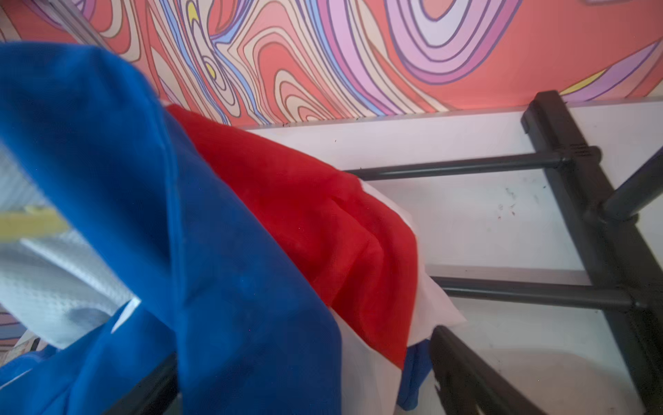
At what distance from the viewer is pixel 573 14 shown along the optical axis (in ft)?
1.003

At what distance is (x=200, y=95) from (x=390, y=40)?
49.0cm

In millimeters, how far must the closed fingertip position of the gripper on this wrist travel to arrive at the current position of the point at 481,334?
238

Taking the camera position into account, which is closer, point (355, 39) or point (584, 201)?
point (584, 201)

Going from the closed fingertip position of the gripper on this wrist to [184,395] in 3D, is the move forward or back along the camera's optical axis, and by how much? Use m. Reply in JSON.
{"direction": "back", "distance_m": 0.025}

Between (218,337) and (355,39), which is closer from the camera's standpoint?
(218,337)

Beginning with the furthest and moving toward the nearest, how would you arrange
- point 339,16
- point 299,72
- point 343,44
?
point 299,72 → point 343,44 → point 339,16

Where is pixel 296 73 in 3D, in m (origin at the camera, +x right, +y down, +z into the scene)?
(-0.051, -0.264, 0.494)

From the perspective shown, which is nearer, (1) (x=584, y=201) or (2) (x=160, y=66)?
(1) (x=584, y=201)

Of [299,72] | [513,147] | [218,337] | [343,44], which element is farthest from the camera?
[299,72]

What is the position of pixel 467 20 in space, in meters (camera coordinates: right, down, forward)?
(0.220, -0.259, 0.345)

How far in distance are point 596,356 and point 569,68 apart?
366 millimetres

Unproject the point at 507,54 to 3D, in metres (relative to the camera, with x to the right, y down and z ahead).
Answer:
(0.289, -0.220, 0.358)

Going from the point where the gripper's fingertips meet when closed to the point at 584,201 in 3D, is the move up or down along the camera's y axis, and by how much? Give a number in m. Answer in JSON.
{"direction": "up", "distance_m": 0.056}

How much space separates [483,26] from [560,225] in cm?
28.2

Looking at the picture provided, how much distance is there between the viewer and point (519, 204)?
30.1 centimetres

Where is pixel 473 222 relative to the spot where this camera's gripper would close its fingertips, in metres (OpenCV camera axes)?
(0.203, -0.031, 0.212)

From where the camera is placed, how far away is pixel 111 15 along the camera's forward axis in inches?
20.20

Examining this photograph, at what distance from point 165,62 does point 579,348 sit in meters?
0.845

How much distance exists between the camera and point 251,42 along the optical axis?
47.0cm

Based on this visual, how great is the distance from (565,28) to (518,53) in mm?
50

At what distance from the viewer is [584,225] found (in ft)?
0.800

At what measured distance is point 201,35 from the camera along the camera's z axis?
1.607 ft

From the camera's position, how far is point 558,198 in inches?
11.14

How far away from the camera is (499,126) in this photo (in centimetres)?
37.7

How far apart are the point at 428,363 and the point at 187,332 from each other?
201 mm

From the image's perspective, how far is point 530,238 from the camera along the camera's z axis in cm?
27.7
